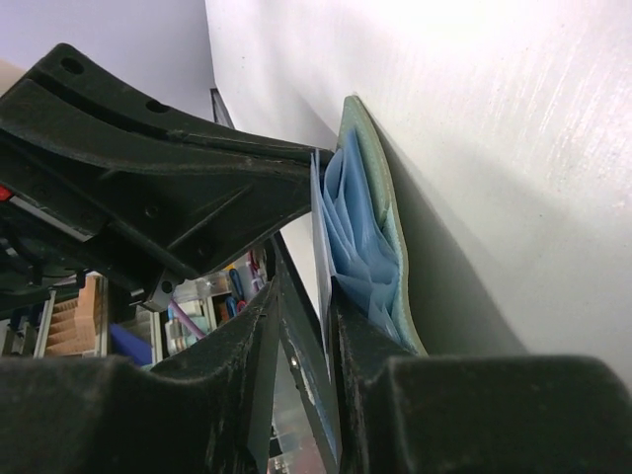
In this image, the depth of point (9, 254) is roughly 7.2 in.
In the comparison between point (135, 357) and point (150, 138), the closer to the camera is point (150, 138).
Measured point to point, point (223, 199) and point (150, 417) are 4.9 in apart.
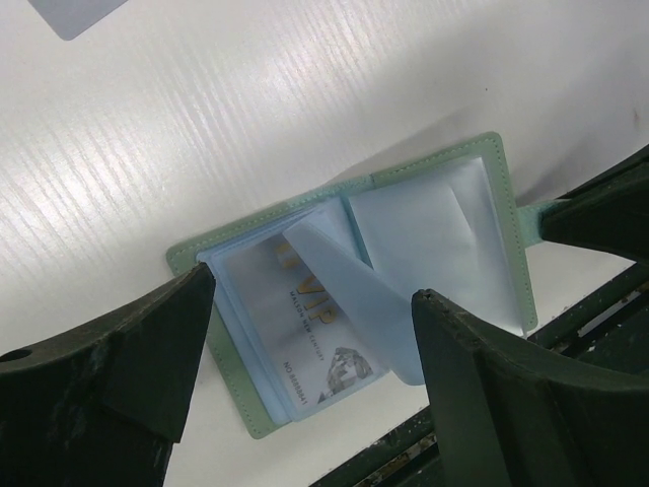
In this image, the depth of point (182, 177) is roughly 6.7 in.
In the comparison between point (16, 99) and point (58, 383), the closer to the camera is point (58, 383).
Measured point to point, point (182, 177) and point (16, 99) are 2.6 in apart.
